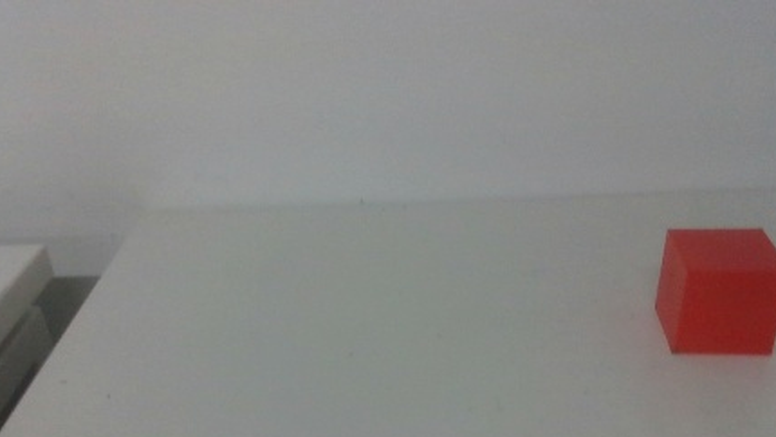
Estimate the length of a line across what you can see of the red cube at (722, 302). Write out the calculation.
Physical size ≈ 6.8 cm
Opposite edges: (722, 352), (724, 229)
Apparent size = √((724 - 722)² + (352 - 229)²) = 123 px
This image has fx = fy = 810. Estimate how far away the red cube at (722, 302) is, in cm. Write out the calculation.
Distance from the camera = focal length · physical size / apparent size = 810 · 6.8 / 123 = 44.8 cm
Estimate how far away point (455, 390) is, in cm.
42.1
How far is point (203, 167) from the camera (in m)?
0.631
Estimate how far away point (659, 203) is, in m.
0.600
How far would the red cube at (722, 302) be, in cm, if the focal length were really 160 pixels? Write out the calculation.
Distance from the camera = focal length · physical size / apparent size = 160 · 6.8 / 123 = 8.8 cm
